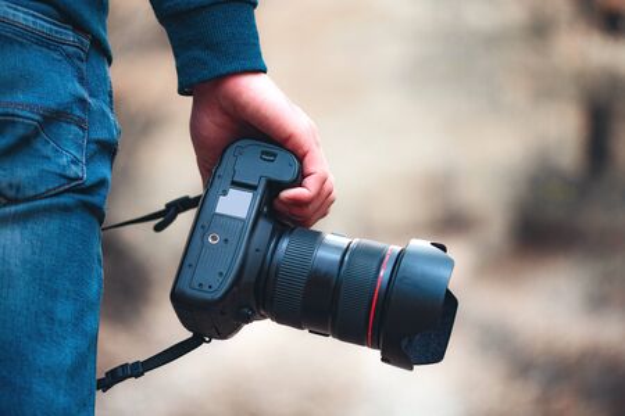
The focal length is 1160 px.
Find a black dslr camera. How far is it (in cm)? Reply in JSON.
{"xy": [304, 271], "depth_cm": 89.0}
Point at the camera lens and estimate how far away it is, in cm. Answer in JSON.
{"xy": [363, 293], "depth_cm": 89.4}
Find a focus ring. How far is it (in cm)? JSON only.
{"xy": [357, 290], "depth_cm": 89.6}
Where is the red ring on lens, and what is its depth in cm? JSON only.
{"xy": [375, 297], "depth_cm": 89.1}
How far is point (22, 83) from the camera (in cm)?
69.6
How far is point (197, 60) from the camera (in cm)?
81.8
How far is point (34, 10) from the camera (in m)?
0.71
